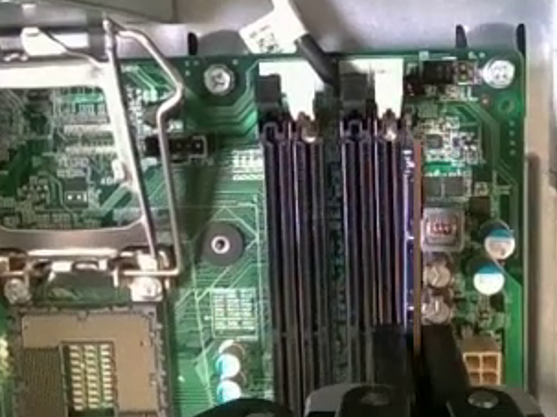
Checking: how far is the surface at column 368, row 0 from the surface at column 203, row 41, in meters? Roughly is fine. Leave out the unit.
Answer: 0.05
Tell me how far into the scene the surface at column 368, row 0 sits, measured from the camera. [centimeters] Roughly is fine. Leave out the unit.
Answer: 19
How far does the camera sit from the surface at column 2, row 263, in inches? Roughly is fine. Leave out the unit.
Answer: 8
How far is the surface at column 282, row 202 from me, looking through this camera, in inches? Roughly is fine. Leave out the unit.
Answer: 7
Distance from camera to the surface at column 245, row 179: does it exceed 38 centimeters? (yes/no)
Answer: No
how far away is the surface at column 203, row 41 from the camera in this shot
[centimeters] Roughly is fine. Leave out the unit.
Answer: 20
